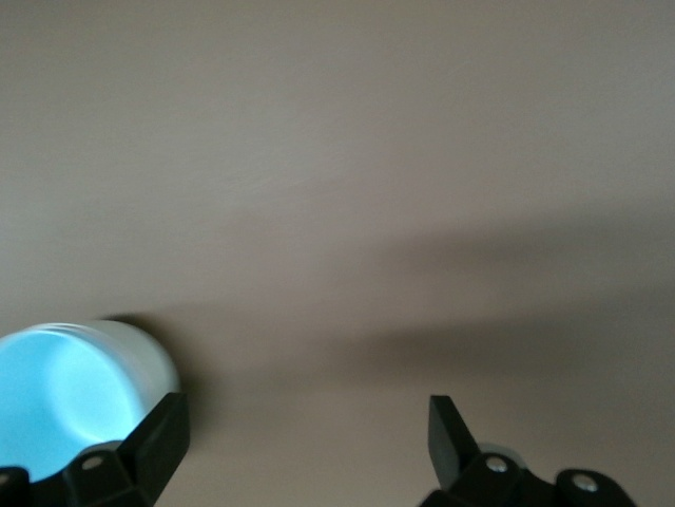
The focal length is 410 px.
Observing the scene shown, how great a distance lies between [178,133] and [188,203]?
0.161 ft

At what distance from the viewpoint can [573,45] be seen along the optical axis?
0.809ft

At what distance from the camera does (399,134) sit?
10.50 inches

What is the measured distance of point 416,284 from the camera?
0.277 meters

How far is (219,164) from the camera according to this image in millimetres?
285

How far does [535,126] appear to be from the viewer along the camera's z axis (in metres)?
0.255

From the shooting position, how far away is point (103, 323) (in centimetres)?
28.8

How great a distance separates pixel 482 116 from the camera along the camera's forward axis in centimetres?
25.9

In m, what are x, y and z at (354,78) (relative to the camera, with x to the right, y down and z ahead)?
(0.010, -0.115, 0.266)

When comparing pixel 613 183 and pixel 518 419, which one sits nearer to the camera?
pixel 613 183

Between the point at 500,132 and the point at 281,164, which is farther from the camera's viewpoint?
the point at 281,164

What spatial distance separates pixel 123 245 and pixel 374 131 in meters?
0.200

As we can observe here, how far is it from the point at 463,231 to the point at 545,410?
0.134 m

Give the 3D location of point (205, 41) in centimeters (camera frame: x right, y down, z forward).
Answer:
(-9.2, -14.5, 27.6)

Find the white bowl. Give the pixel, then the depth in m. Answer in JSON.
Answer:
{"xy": [158, 361], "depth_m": 0.289}

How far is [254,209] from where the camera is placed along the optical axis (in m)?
0.286

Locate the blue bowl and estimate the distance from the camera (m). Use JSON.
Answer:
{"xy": [62, 406], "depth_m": 0.308}

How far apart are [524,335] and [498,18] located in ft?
0.664
